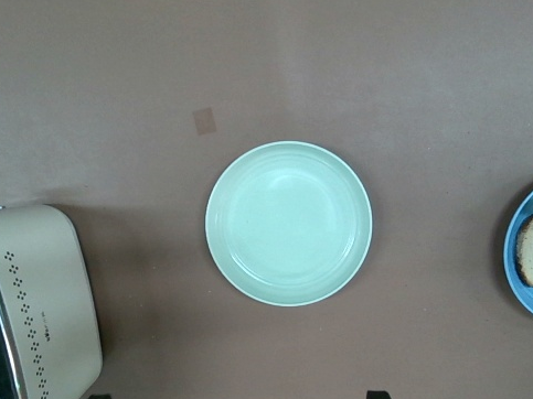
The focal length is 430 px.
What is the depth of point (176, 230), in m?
0.544
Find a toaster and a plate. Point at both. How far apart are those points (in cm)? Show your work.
Toaster: at (4, 317), depth ≈ 38.5 cm
Plate: at (289, 208), depth ≈ 52.5 cm
Difference in the image plane ≈ 28.6 cm
Depth difference = 52.5 - 38.5 = 14.0 cm
Straight-line distance = sqrt(difference in the image plane^2 + depth difference^2) = sqrt(28.6^2 + 14.0^2) = 31.8 cm
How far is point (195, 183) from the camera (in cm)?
53.3
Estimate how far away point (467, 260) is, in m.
0.534
